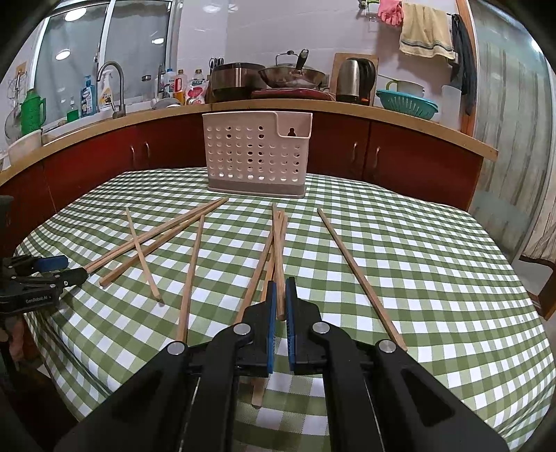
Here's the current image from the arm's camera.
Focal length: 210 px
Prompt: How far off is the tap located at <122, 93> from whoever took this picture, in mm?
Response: Maybe 729 millimetres.

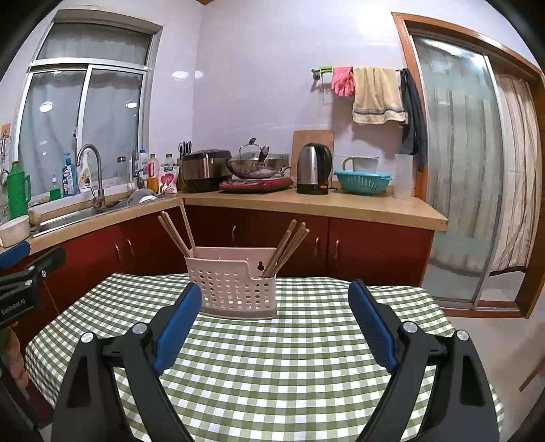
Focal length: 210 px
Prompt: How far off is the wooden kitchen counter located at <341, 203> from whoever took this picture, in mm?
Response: Maybe 712 millimetres.

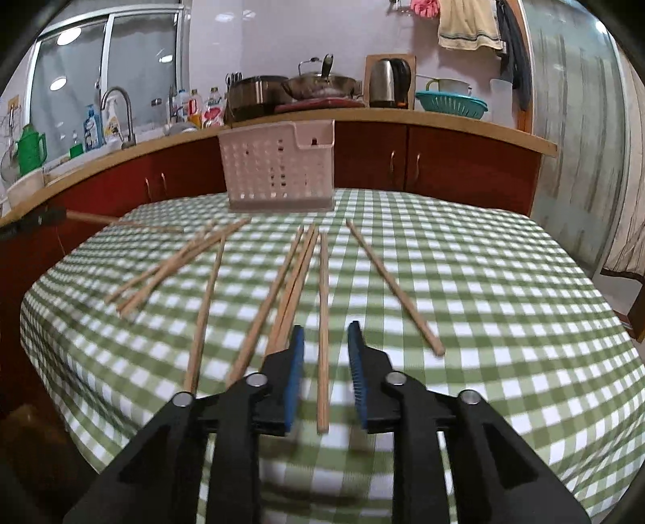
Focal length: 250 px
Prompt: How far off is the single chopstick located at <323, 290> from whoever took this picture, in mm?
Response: Maybe 219 millimetres.

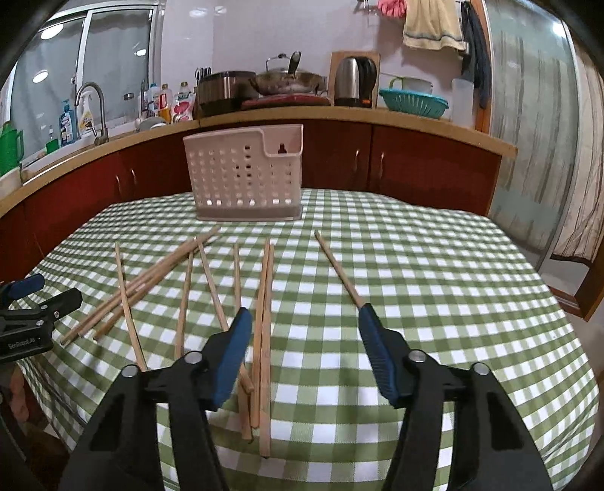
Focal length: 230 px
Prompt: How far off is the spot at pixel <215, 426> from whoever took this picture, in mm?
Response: Maybe 117 millimetres.

